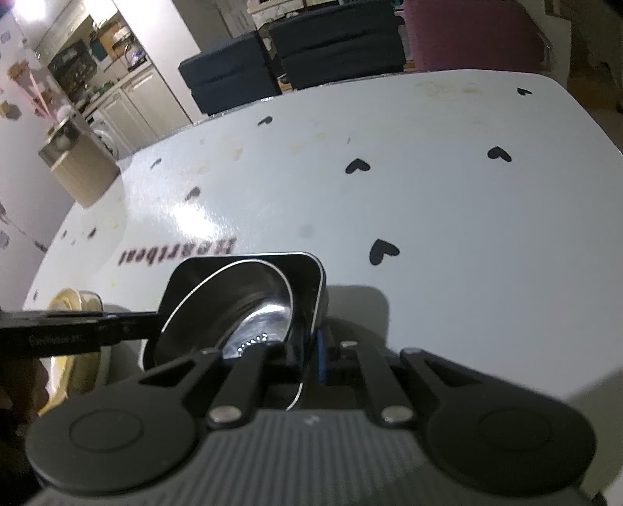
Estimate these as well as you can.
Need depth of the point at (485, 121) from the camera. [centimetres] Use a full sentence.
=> The point at (485, 121) is at a depth of 27.5 cm.
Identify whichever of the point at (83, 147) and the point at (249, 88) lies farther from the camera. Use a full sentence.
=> From the camera's viewpoint, the farther of the point at (83, 147) and the point at (249, 88) is the point at (249, 88).
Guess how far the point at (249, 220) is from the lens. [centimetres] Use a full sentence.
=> The depth of the point at (249, 220) is 30.3 cm.
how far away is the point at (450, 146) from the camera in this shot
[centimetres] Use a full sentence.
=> The depth of the point at (450, 146) is 27.0 cm.
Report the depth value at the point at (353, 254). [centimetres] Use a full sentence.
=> Relative to the camera, the point at (353, 254) sits at a depth of 23.8 cm.
